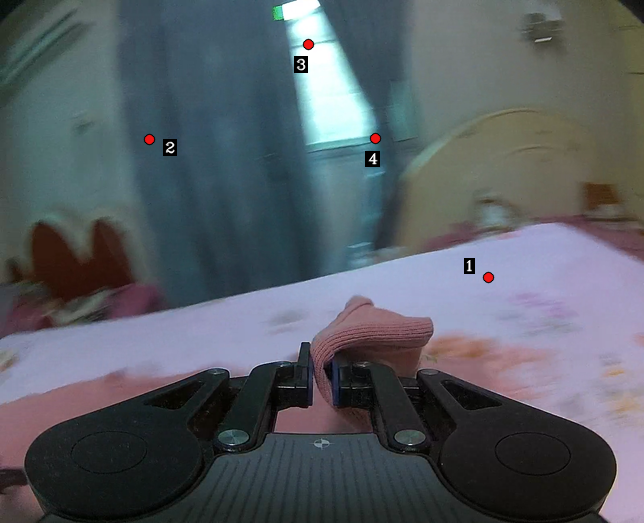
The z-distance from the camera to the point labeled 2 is 106cm.
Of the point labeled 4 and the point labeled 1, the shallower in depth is the point labeled 1.
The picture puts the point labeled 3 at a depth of 100cm.
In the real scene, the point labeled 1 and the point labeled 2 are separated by 134cm, point to point.
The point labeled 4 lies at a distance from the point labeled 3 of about 52cm.
